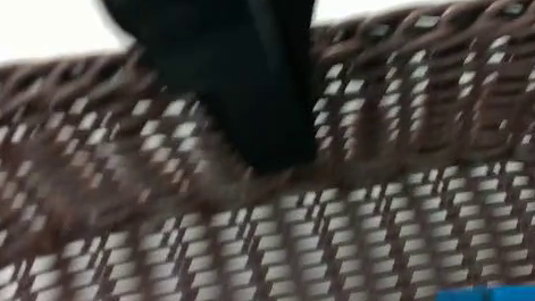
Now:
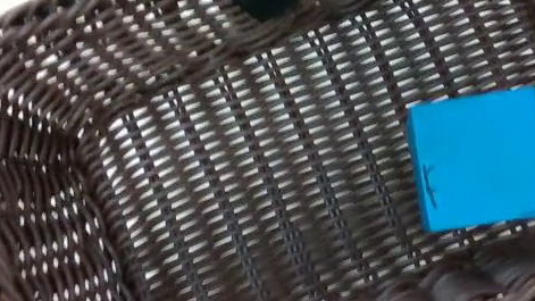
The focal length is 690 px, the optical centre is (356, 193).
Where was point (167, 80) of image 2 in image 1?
[96, 224]
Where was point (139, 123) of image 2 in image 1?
[37, 278]
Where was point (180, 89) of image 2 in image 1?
[110, 239]
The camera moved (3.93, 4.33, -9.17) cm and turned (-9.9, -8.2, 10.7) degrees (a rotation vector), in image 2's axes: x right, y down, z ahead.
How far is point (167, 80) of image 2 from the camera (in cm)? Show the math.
Match in image 1: (96, 224)
Lens distortion: small
With the camera's turn undone = (96, 224) rotated by (9.9, 8.2, -10.7) degrees = (202, 143)
Shift in y = 143 - 80 = 63 px
Pixels from centre = 143 - 193 = -50 px
Depth = (focal length × move down - pixels from centre × move ahead) / shift = (690 × 4.33 - (-50) × (-9.17)) / 63 = (2987.7 - 458.5) / 63 = 2529.2 / 63 = 40.1 cm
